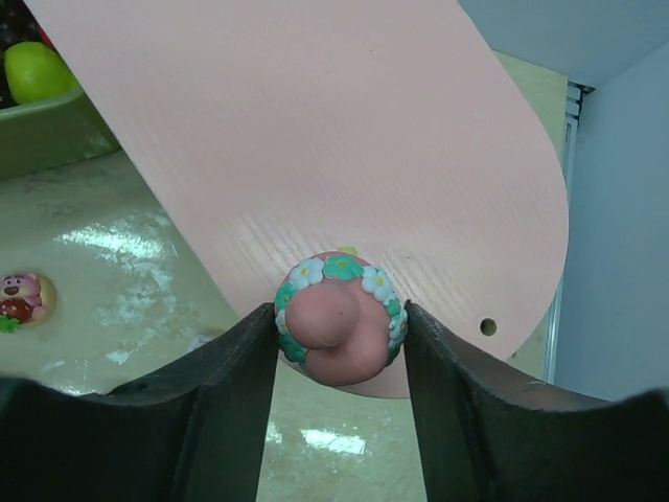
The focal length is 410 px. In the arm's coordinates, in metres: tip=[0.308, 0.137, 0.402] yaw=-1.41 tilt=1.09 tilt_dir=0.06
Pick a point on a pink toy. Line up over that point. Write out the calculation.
Pink toy: pixel (336, 327)
Where the gripper would land: (338, 306)
Offset right in the image ≈ -0.005 m
Offset up in the image ≈ -0.008 m
Image right, in the arm's axes = (cos(yaw), sin(yaw)) = (cos(-1.41), sin(-1.41)) = (0.160, -0.987)
Image up, in the arm's axes = (-sin(yaw), cos(yaw)) = (0.987, 0.160)
Move = offset right · image right + offset up · image up = -0.005 · (0.160, -0.987) + (-0.008) · (0.987, 0.160) = (-0.009, 0.004) m
New position = tip + move = (0.308, 0.137) + (-0.009, 0.004) = (0.299, 0.141) m
Length of the move = √((-0.009)² + 0.004²) = 0.010 m
Lined up before moving (within 0.02 m)? 0.010 < 0.02, so yes
